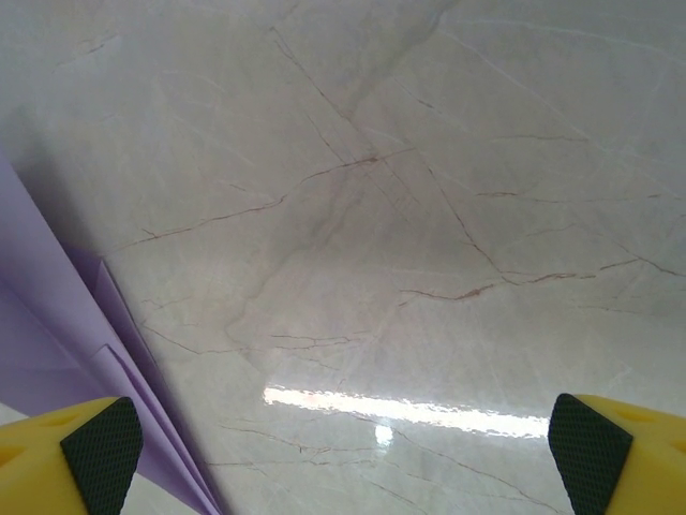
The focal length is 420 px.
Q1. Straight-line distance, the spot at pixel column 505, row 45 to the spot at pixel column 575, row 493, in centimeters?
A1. 11.5cm

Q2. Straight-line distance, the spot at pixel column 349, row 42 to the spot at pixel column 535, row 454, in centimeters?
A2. 14.6cm

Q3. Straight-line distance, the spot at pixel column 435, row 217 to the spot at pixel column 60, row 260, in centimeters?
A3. 16.5cm

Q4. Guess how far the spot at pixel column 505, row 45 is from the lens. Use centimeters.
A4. 12.1cm

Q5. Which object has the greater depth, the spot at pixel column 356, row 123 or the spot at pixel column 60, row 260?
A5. the spot at pixel column 60, row 260

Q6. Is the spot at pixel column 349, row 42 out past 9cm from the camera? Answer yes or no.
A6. yes

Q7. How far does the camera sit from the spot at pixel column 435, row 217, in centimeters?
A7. 13.5cm

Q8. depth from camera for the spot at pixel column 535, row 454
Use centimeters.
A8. 13.4cm

